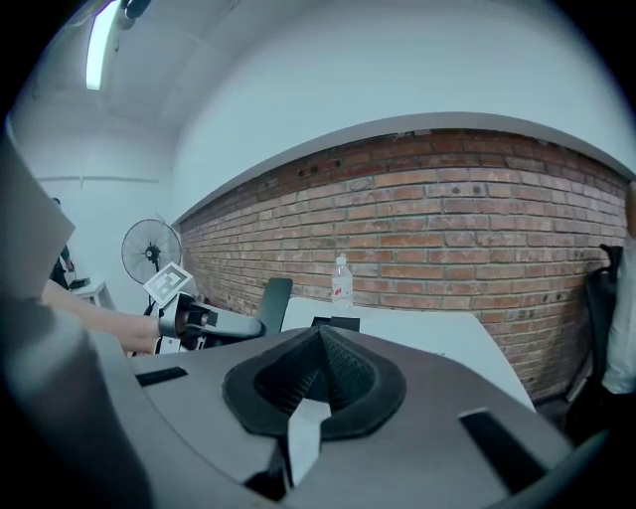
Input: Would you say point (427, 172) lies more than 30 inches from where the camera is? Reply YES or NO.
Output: NO
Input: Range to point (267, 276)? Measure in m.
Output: 0.883
